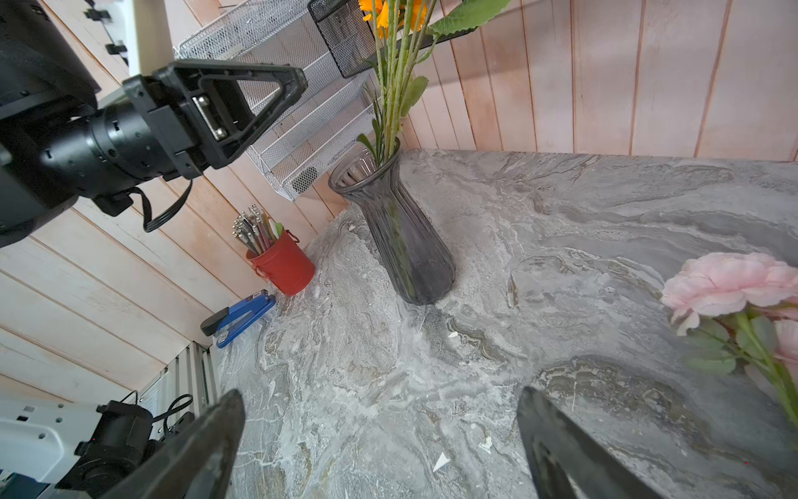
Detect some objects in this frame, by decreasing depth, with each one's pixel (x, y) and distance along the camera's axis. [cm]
- blue stapler: [228, 322], 59.5 cm
- black wire mesh basket: [349, 39], 58.0 cm
- red bucket: [284, 263], 57.5 cm
- gray glass vase: [420, 268], 37.6 cm
- orange flower: [382, 20], 30.5 cm

